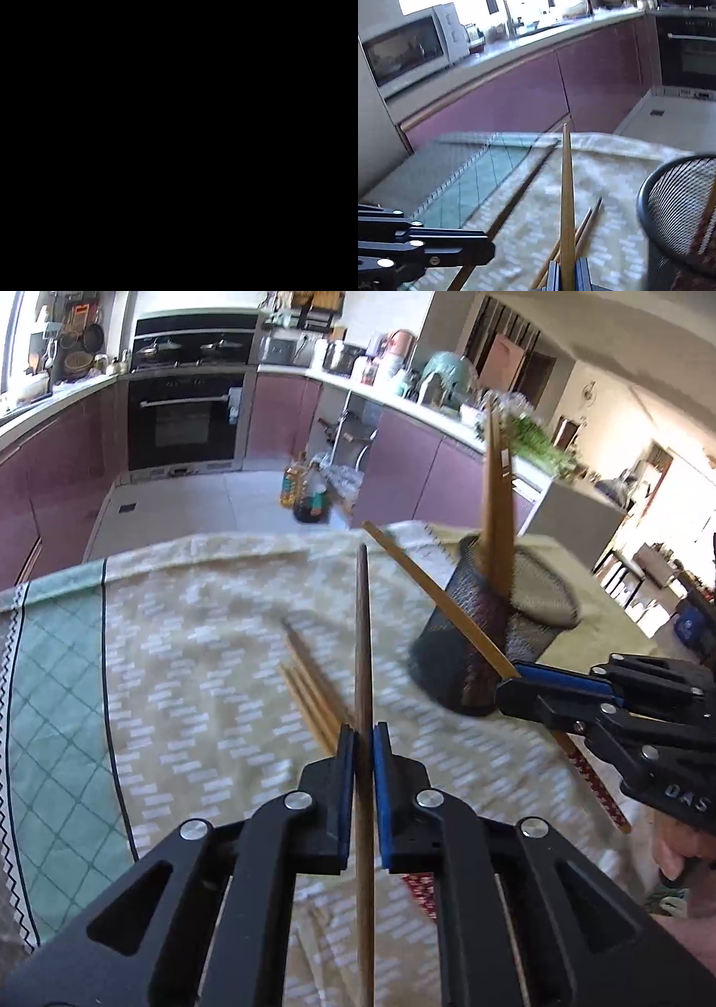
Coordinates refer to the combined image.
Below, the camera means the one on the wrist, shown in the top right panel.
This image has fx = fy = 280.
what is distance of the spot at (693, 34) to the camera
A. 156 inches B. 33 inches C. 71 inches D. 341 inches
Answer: C.
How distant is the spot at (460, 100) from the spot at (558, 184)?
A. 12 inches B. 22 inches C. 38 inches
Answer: B.
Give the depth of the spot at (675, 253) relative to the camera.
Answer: 4 inches
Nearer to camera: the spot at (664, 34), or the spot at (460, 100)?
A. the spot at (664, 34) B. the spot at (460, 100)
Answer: B.
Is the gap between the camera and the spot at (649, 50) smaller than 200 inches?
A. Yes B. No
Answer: A.
